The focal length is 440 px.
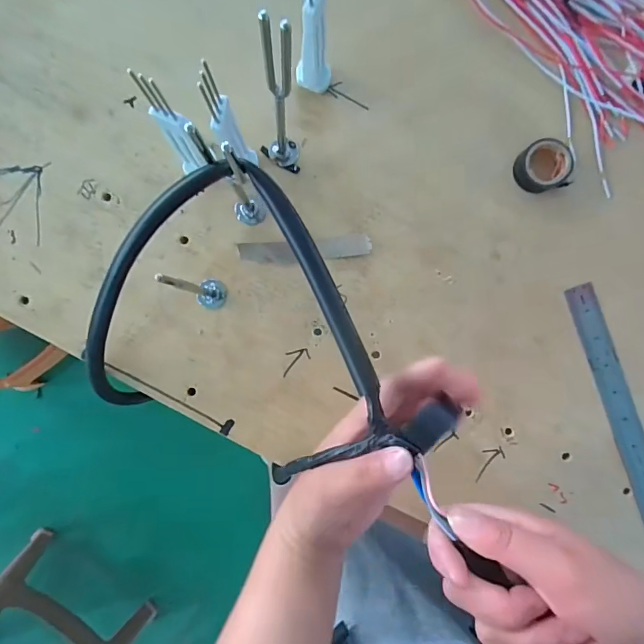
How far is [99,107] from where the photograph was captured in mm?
375

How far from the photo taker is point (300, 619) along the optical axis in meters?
0.271

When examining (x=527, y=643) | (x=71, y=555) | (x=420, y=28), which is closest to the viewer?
(x=527, y=643)

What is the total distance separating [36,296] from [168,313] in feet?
0.370

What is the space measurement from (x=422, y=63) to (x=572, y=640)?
40.7 cm

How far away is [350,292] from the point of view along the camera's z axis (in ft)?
1.246

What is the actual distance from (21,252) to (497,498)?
1.510ft

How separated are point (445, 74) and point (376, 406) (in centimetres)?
29.5

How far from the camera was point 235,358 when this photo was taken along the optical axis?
14.93 inches

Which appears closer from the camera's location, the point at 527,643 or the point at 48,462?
the point at 527,643

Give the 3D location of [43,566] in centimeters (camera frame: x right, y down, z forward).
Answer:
(-65.0, 57.2, 102.9)

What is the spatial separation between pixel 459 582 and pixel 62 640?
42.68 inches

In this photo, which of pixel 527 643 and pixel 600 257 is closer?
pixel 527 643

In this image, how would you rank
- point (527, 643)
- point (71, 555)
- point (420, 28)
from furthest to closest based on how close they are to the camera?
point (71, 555), point (420, 28), point (527, 643)

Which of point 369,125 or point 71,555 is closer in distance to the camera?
point 369,125

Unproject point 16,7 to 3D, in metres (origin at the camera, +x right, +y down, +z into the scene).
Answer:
(-0.258, -0.266, 0.372)

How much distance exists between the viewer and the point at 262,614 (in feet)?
0.880

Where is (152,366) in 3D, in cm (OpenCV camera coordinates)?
(-14.5, 3.8, 37.9)

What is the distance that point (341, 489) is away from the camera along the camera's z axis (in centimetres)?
25.3

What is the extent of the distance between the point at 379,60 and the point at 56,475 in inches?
50.16

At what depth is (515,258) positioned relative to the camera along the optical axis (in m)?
0.384

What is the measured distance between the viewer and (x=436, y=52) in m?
0.368

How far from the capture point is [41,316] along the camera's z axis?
0.377 metres
